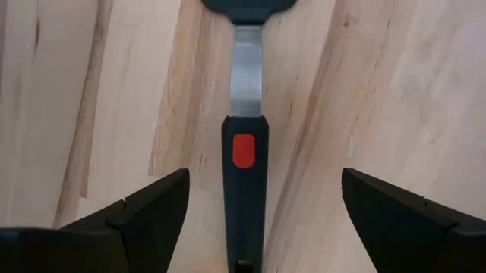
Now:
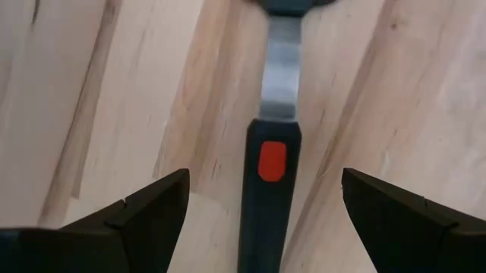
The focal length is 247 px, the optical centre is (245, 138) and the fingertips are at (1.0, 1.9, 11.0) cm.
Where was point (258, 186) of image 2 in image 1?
[235, 174]
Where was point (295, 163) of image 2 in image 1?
[266, 151]
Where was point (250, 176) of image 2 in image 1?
[227, 165]
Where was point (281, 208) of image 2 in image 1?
[257, 191]
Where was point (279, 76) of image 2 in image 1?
[245, 78]
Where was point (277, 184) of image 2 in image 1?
[250, 170]
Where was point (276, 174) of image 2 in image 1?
[248, 161]
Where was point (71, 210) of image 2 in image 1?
[81, 209]
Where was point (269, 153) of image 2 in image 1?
[240, 144]
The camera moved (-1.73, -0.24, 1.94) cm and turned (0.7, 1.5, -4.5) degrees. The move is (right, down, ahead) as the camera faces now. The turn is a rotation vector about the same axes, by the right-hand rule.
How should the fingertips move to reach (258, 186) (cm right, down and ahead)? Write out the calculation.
Match in image 1: (235, 174)
Lens distortion: small
With the camera's turn undone = (235, 174) rotated by (-0.7, -1.5, 4.5) degrees = (226, 176)
Disparity in x = 226 - 258 = -32 px
Pixels from centre = 226 - 245 = -19 px
Depth = (focal length · move right - pixels from centre · move ahead) / disparity = (247 · (-1.73) - (-19) · 1.94) / (-32) = (-427.31 - (-36.86)) / (-32) = -390.45 / (-32) = 12.2 cm
Right of the camera = (x - centre x) · depth / focal length = (258 - 245) · 12.2 / 247 = 0.6 cm
Down from the camera = (y - centre y) · depth / focal length = (186 - 138) · 12.2 / 247 = 2.4 cm
Offset = (right, down, depth) - fingertips = (0.6, 2.4, 12.2) - (1.0, 1.9, 11.0) = (-0.4, 0.5, 1.2) cm
Is that point where the fingertips would close? maybe
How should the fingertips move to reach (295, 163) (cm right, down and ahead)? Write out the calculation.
Match in image 1: (266, 151)
Lens distortion: small
With the camera's turn undone = (266, 151) rotated by (-0.7, -1.5, 4.5) degrees = (258, 155)
Disparity in x = 258 - 295 = -37 px
Pixels from centre = 258 - 245 = 13 px
Depth = (focal length · move right - pixels from centre · move ahead) / disparity = (247 · (-1.73) - 13 · 1.94) / (-37) = (-427.31 - 25.22) / (-37) = -452.53 / (-37) = 12.2 cm
Right of the camera = (x - centre x) · depth / focal length = (295 - 245) · 12.2 / 247 = 2.5 cm
Down from the camera = (y - centre y) · depth / focal length = (163 - 138) · 12.2 / 247 = 1.2 cm
Offset = (right, down, depth) - fingertips = (2.5, 1.2, 12.2) - (1.0, 1.9, 11.0) = (1.5, -0.7, 1.2) cm
Is that point where the fingertips would close? maybe
